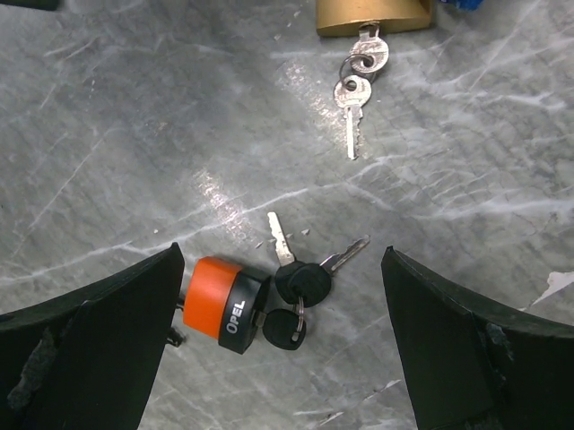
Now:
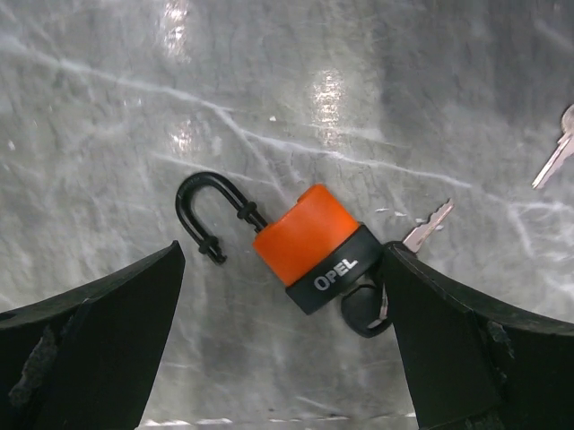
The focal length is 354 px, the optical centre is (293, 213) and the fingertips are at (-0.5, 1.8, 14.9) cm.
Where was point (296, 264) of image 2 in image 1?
[211, 323]
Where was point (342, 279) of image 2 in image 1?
[241, 318]
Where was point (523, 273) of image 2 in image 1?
[394, 225]
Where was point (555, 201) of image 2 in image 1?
[376, 158]
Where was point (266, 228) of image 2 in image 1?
[184, 306]
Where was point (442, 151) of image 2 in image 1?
[271, 179]
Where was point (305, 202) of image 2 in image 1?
[195, 275]
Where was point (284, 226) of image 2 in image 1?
[191, 299]
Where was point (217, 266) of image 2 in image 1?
[182, 347]
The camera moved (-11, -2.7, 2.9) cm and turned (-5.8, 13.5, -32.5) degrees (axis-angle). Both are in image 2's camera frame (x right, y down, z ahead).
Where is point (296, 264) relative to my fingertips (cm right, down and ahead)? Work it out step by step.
Match in image 1: (211, 323)
Lens distortion: small
Without the rotation = (211, 323) rotated by (5.8, -13.5, 32.5) degrees = (81, 206)
Shift in x = 81 - 296 = -215 px
Pixels from centre = 81 - 293 = -212 px
Depth = (focal length * move right - pixels from centre * move ahead) / shift = (354 * (-11) - (-212) * 2.9) / (-215) = (-3894 - (-614.8)) / (-215) = -3279.2 / (-215) = 15.3 cm
Right of the camera = (x - centre x) * depth / focal length = (296 - 293) * 15.3 / 354 = 0.1 cm
Down from the camera = (y - centre y) * depth / focal length = (264 - 213) * 15.3 / 354 = 2.2 cm
Offset = (right, down, depth) - fingertips = (0.1, 2.2, 15.3) - (-0.5, 1.8, 14.9) = (0.6, 0.4, 0.4) cm
Between the fingers? yes
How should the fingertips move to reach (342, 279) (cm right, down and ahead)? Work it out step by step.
Match in image 1: (241, 318)
Lens distortion: small
Without the rotation = (241, 318) rotated by (5.8, -13.5, 32.5) degrees = (115, 218)
Shift in x = 115 - 342 = -227 px
Pixels from centre = 115 - 293 = -178 px
Depth = (focal length * move right - pixels from centre * move ahead) / shift = (354 * (-11) - (-178) * 2.9) / (-227) = (-3894 - (-516.2)) / (-227) = -3377.8 / (-227) = 14.9 cm
Right of the camera = (x - centre x) * depth / focal length = (342 - 293) * 14.9 / 354 = 2.1 cm
Down from the camera = (y - centre y) * depth / focal length = (279 - 213) * 14.9 / 354 = 2.8 cm
Offset = (right, down, depth) - fingertips = (2.1, 2.8, 14.9) - (-0.5, 1.8, 14.9) = (2.6, 1.0, 0.0) cm
Between the fingers? maybe
